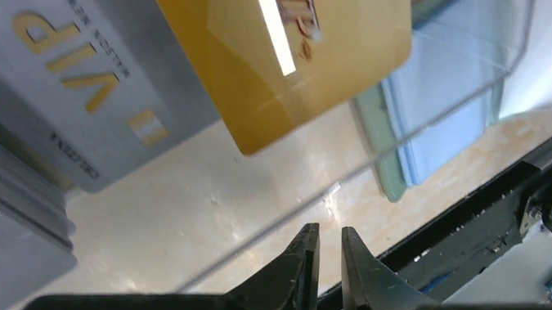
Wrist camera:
Q1. Is the orange credit card at (x=289, y=51) at a distance of less than 200 mm from the tips of the gripper fingers? (Y/N)
A1. Y

